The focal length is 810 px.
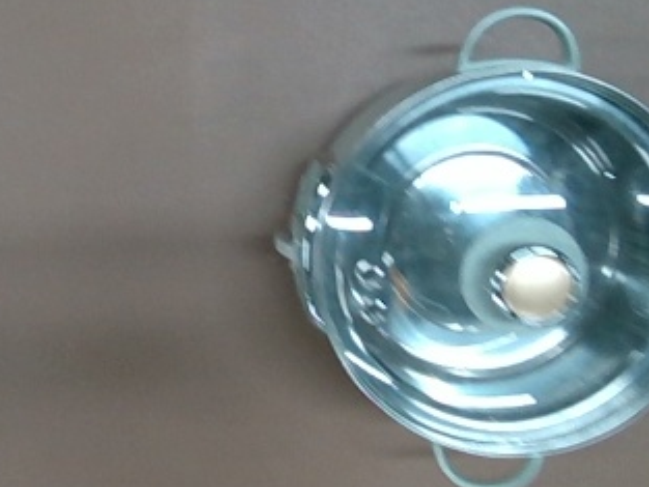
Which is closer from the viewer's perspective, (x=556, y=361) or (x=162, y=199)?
(x=556, y=361)

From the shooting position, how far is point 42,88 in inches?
23.66

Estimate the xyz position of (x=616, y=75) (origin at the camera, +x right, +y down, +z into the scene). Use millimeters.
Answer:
(213, -124, 618)

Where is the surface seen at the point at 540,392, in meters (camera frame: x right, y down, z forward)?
(0.141, 0.099, 0.556)

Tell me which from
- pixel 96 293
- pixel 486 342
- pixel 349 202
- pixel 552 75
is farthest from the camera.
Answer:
pixel 96 293

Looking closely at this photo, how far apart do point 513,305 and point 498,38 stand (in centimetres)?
24.4

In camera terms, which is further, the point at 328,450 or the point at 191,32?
the point at 328,450

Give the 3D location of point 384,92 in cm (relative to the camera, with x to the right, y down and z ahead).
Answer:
(4.3, -11.4, 61.3)

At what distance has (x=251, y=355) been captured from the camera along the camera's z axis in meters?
0.641

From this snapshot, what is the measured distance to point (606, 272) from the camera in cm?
56.4

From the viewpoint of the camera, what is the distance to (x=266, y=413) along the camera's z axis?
2.127ft

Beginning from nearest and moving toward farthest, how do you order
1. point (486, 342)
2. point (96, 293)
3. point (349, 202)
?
point (349, 202) → point (486, 342) → point (96, 293)

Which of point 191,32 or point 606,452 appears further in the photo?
point 606,452

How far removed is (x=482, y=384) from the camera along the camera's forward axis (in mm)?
573

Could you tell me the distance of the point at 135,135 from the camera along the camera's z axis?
0.610m

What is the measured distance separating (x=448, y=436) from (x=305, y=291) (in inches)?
5.03

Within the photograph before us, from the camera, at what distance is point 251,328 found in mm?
637

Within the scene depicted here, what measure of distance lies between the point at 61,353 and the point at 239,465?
172 mm

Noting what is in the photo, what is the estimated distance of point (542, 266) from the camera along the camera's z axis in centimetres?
45.5

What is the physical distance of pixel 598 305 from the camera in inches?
22.16

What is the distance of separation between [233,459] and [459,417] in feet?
0.695

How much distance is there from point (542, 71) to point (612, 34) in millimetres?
154

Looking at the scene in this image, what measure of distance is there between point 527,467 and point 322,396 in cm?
16.2
